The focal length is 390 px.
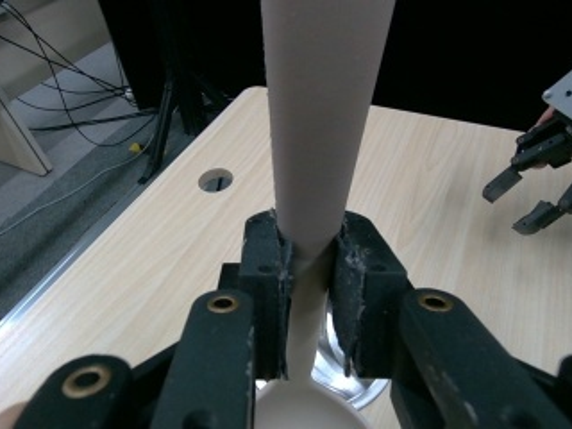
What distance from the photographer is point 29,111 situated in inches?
66.69

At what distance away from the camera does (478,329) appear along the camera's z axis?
65mm

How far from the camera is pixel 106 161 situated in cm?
147.6

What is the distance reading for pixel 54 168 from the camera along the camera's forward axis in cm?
145.5

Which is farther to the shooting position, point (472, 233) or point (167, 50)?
point (167, 50)

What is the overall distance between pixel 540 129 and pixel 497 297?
17.4cm

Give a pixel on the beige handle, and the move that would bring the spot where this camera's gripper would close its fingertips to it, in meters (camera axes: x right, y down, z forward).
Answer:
(315, 134), offset (-0.001, -0.021, -0.047)

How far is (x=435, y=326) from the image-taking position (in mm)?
66

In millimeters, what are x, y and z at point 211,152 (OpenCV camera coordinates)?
(-111, -92, 576)

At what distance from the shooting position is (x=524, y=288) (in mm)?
402

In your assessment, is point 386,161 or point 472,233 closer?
point 472,233

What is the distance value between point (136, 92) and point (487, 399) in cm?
160.4

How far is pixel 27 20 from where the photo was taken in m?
1.190

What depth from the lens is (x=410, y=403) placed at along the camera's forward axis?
0.239ft

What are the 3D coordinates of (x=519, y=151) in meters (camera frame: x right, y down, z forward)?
(0.246, -0.067, 0.416)

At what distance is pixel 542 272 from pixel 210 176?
41.9 centimetres
